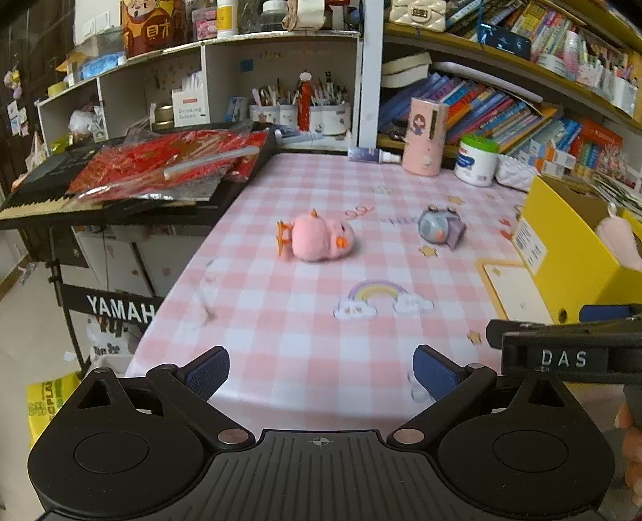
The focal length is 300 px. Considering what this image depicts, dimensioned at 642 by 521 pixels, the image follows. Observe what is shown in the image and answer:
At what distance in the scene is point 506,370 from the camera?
15.2 cm

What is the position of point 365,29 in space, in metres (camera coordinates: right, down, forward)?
(0.092, -0.529, 0.475)

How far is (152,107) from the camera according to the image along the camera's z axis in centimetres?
80.7

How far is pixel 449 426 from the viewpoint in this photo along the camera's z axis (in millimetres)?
64

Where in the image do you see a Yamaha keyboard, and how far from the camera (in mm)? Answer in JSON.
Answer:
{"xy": [100, 196], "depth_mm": 398}

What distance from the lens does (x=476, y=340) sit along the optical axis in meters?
0.273

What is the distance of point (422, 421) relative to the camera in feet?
0.216

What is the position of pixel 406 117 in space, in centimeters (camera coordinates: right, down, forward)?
(21.4, -40.8, 67.1)

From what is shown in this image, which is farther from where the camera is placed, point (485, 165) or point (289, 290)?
point (485, 165)

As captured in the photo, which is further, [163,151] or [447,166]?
[447,166]

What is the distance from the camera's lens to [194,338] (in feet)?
0.875

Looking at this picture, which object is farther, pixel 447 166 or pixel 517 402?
pixel 447 166

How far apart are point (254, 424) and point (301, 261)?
0.196 meters

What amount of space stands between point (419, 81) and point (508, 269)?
0.544 m

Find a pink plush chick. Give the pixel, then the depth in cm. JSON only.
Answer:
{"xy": [321, 239], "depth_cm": 33.6}

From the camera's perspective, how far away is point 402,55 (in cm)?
59.2

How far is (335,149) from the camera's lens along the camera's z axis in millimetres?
729

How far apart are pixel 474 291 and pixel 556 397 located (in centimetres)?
28.6

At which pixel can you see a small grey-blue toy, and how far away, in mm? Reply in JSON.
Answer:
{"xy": [440, 227], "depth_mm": 376}
